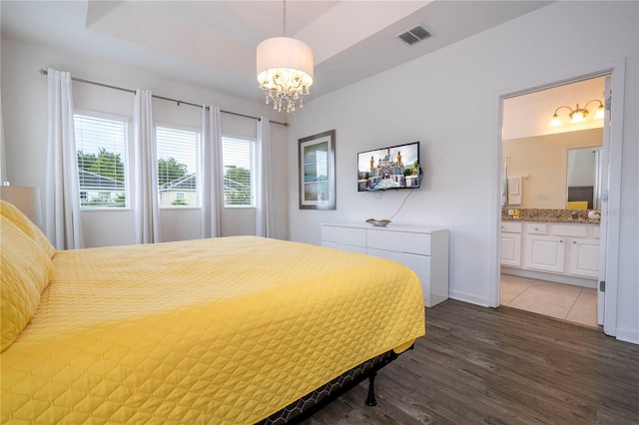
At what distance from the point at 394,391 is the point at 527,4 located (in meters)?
3.30

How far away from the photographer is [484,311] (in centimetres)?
270

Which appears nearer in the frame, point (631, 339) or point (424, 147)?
point (631, 339)

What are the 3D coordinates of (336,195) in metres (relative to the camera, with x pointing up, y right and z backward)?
(0.28, 0.28, -4.38)

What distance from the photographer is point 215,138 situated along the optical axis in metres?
4.14

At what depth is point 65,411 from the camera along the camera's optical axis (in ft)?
2.03

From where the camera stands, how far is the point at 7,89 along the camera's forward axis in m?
2.86

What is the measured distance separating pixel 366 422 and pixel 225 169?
3.95m

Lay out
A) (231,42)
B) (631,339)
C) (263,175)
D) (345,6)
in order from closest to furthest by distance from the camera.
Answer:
(631,339)
(345,6)
(231,42)
(263,175)

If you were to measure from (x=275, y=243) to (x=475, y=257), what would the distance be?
7.05 feet

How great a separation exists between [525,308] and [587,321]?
0.45 metres

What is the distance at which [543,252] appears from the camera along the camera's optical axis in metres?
3.71

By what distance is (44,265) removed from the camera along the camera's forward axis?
1175 mm

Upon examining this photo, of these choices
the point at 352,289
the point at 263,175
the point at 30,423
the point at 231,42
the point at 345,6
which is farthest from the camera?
the point at 263,175

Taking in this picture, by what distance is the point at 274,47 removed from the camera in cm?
217

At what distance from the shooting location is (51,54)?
308 cm

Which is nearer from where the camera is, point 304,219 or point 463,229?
point 463,229

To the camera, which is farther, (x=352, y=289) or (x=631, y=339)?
(x=631, y=339)

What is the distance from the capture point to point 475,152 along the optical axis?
289 centimetres

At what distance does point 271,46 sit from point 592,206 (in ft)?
15.0

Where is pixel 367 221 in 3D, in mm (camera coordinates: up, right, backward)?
(-127, 651, -3689)

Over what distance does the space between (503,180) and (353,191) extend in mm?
2593

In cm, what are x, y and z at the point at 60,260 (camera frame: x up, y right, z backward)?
(-29, -153, -162)
